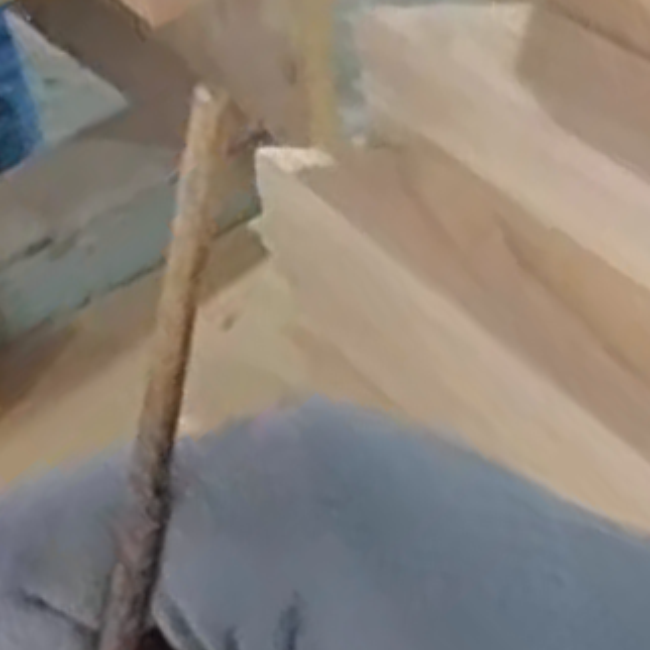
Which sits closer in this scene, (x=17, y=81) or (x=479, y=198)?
(x=479, y=198)

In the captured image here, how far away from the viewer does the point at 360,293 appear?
2.152 ft

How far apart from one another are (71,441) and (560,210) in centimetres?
40.8

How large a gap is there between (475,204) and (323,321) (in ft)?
0.319

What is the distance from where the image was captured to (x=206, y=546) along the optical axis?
19.8cm

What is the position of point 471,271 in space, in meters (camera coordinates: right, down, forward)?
(0.055, -0.020, 0.610)

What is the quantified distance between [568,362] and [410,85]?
14.5cm

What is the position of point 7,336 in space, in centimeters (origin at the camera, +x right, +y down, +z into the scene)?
(-17.8, 0.6, 92.9)

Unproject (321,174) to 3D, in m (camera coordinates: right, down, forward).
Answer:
(-0.001, -0.061, 0.659)

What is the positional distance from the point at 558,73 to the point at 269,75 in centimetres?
37.8

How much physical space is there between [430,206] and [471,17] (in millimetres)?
78

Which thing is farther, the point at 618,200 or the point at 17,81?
the point at 17,81

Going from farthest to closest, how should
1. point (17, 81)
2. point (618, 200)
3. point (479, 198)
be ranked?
point (17, 81) > point (479, 198) > point (618, 200)

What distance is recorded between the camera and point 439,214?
2.096 feet

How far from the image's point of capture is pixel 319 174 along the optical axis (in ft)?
2.166

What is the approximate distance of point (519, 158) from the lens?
61.8 centimetres

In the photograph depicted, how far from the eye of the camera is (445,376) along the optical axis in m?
0.634

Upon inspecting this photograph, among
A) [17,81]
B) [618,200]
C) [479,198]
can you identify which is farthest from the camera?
[17,81]

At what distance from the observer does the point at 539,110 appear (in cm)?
59.4

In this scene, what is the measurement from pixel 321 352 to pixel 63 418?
10.43 inches

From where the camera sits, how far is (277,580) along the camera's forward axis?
0.197 m

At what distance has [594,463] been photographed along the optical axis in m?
0.573
